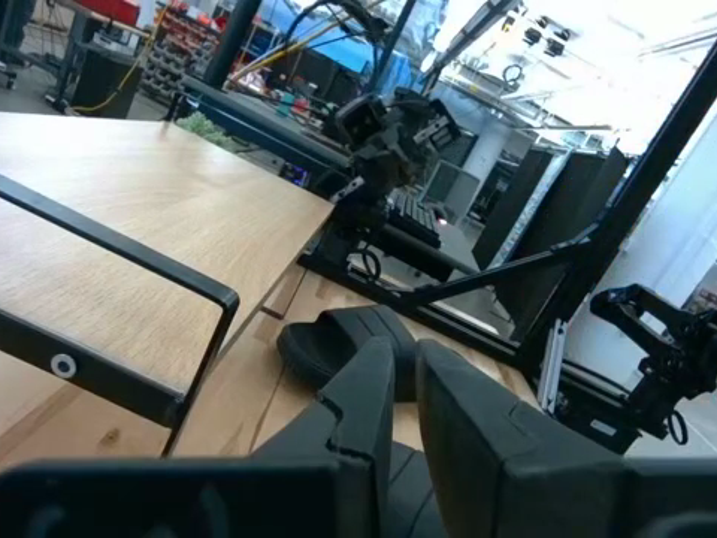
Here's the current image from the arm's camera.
1. If I'm looking through this camera, how far away is pixel (x=539, y=336)?
[1] 432 mm [2] 751 mm [3] 1305 mm [4] 2268 mm
2
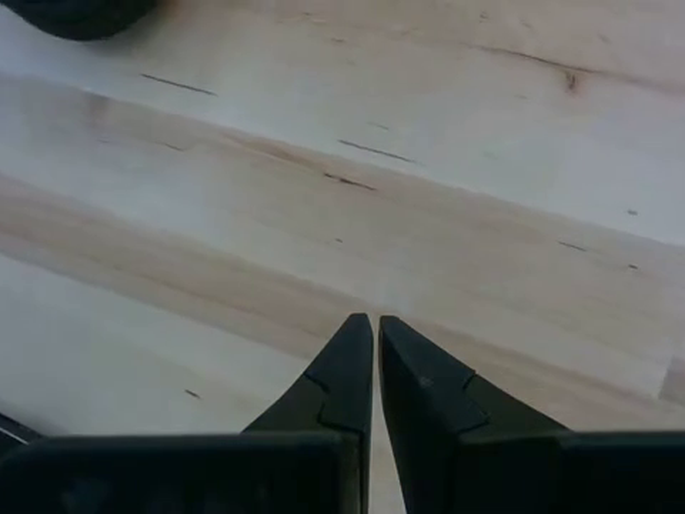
2. If I'm looking through this camera, how far away is pixel (x=180, y=172)?
[1] 111 mm [2] 179 mm
2
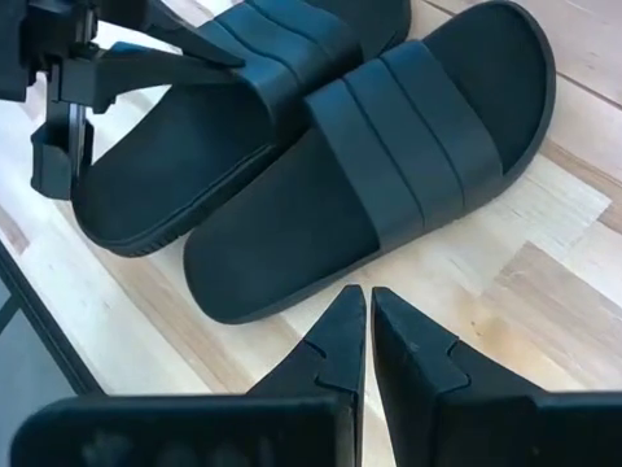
3. If I'm looking through this camera, how far away is pixel (x=491, y=77)?
[1] 395 mm [2] 69 mm [3] 124 mm [4] 221 mm
4
